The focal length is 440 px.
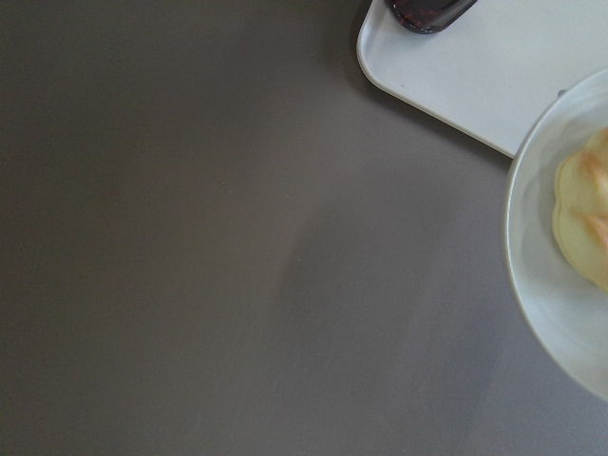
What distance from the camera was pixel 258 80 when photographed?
336 mm

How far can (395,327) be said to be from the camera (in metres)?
0.36

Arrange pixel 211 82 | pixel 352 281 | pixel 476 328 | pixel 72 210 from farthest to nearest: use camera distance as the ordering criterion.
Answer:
pixel 476 328, pixel 352 281, pixel 211 82, pixel 72 210

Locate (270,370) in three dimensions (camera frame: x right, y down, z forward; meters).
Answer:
(-0.026, 0.105, 0.333)

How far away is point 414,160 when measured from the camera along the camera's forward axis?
36.4 centimetres

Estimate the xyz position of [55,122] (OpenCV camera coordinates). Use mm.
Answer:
(-171, -75, 304)

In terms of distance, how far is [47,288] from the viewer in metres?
0.30

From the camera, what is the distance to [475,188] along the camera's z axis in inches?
14.79

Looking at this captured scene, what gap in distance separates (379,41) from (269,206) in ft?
0.53

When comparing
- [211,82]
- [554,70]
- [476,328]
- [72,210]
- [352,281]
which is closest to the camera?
[72,210]

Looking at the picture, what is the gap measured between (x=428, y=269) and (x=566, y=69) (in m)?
0.23

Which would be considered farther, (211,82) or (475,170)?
(475,170)

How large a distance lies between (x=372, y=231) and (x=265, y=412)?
0.530ft

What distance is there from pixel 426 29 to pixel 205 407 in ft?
1.11

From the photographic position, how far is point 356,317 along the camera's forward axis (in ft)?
1.15

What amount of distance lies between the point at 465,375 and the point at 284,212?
0.20m

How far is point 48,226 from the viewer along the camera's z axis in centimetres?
30.1

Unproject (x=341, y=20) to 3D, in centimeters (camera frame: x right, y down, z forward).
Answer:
(2.9, -16.7, 35.2)

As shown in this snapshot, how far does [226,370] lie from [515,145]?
1.000 feet

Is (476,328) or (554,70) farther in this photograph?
(554,70)

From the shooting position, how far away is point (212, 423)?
32.3 cm

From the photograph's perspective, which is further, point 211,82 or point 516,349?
point 516,349

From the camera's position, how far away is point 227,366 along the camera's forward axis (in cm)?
32.6
